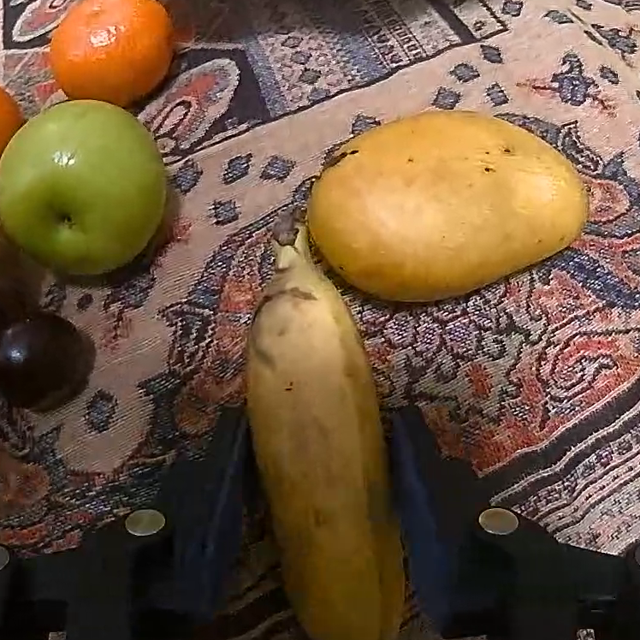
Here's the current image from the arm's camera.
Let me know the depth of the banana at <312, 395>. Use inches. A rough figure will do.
I'd say 4 in.
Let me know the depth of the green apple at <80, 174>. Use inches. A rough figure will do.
I'd say 5 in.
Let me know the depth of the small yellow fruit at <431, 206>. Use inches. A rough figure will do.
I'd say 5 in.
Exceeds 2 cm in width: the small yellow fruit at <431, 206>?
yep
